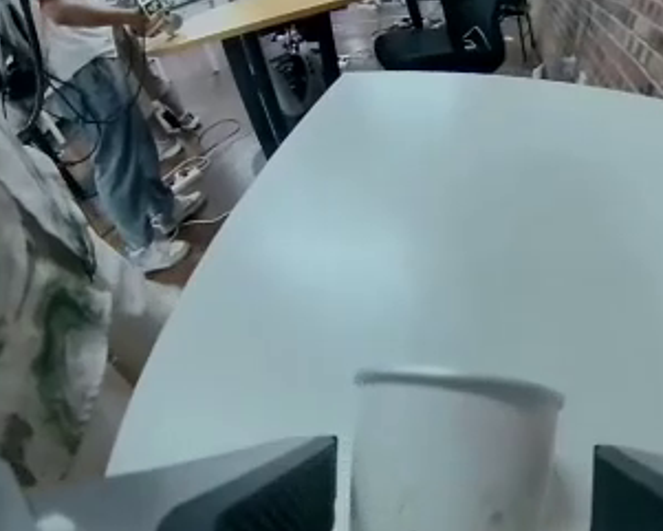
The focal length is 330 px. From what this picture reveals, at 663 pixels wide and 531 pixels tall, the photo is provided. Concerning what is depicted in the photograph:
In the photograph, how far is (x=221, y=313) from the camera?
0.215m

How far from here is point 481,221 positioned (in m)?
0.200

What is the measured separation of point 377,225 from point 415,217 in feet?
0.084

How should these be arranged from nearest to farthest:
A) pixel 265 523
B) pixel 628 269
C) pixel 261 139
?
pixel 265 523, pixel 628 269, pixel 261 139

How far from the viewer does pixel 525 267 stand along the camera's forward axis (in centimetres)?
16.9

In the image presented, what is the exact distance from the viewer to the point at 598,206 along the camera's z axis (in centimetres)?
18.0

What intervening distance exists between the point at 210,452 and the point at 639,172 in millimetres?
355

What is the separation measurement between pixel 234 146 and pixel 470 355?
2247 mm

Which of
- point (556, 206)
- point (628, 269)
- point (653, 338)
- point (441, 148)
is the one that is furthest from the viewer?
point (441, 148)

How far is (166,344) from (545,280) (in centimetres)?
23.3

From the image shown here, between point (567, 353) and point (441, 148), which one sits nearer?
point (567, 353)

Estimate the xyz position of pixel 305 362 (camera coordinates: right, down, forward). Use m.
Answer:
(-0.015, 0.050, 0.176)

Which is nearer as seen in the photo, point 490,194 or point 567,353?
point 567,353

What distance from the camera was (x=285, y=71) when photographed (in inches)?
74.65

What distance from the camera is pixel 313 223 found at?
24.1 centimetres

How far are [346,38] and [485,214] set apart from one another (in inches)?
146.73

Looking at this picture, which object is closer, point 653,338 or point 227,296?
point 653,338

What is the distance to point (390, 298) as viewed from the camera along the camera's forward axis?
0.184 metres

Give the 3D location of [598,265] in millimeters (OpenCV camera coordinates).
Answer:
(154, -2, 153)

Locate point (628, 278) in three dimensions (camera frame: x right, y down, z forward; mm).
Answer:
(169, 6, 140)

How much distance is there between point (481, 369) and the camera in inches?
5.60

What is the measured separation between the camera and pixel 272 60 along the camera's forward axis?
6.159 ft

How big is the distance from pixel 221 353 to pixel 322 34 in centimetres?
154.1
